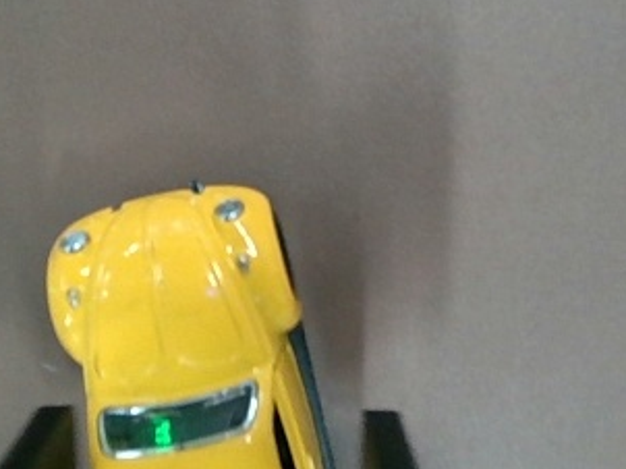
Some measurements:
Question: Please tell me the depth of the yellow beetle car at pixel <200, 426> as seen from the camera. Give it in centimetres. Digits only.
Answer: 14.4

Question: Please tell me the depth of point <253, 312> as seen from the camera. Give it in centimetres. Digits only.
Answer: 14.9

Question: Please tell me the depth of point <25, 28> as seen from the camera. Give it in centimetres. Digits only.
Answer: 16.6

